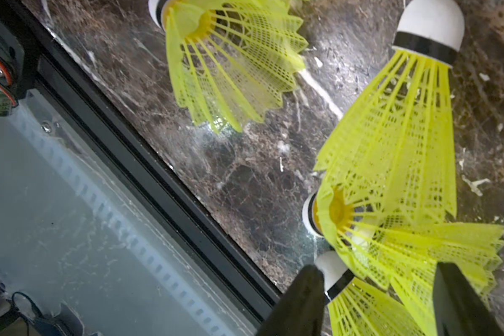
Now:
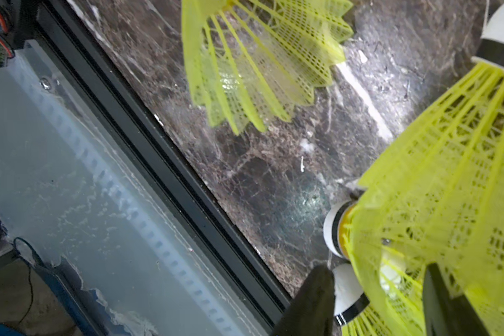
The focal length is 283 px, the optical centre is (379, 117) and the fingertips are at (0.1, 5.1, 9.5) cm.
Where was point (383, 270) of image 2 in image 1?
[353, 240]
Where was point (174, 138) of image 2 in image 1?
[167, 160]
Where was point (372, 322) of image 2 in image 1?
[353, 294]
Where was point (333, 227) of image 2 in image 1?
[308, 210]
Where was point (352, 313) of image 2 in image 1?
[335, 290]
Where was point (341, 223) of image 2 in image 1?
[315, 204]
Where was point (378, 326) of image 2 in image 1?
[359, 298]
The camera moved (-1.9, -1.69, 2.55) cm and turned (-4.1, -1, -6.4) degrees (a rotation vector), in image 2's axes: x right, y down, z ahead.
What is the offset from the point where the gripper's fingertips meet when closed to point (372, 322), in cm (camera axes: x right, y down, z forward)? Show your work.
Match in image 1: (353, 294)
Lens distortion: small
With the camera's turn undone = (353, 294) rotated by (4.1, 1, 6.4) degrees = (341, 263)
Parallax in y = 263 − 322 = -59 px
Pixels from centre = 263 − 117 = 146 px
Depth = (focal length × move down − pixels from centre × move ahead) ÷ parallax = (283 × (-1.69) − 146 × 2.55) ÷ (-59) = (-478.27 − 372.3) ÷ (-59) = -850.57 ÷ (-59) = 14.4 cm
Right of the camera ≈ -0.3 cm
Down from the camera ≈ 9.8 cm
Offset = (right, down, depth) − fingertips = (-0.3, 9.8, 14.4) − (0.1, 5.1, 9.5) = (-0.4, 4.7, 4.9) cm
If I closed now, would that point be between the fingertips? no
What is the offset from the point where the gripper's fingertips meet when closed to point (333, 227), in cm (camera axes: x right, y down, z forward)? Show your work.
Match in image 1: (308, 210)
Lens distortion: small
With the camera's turn undone = (308, 210) rotated by (4.1, 1, 6.4) degrees = (306, 180)
Parallax in y = 180 − 227 = -47 px
Pixels from centre = 180 − 117 = 63 px
Depth = (focal length × move down − pixels from centre × move ahead) ÷ parallax = (283 × (-1.69) − 63 × 2.55) ÷ (-47) = (-478.27 − 160.65) ÷ (-47) = -638.92 ÷ (-47) = 13.6 cm
Right of the camera ≈ -2.2 cm
Down from the camera ≈ 4.9 cm
Offset = (right, down, depth) − fingertips = (-2.2, 4.9, 13.6) − (0.1, 5.1, 9.5) = (-2.3, -0.2, 4.1) cm
If I closed now, would that point be between the fingertips? no
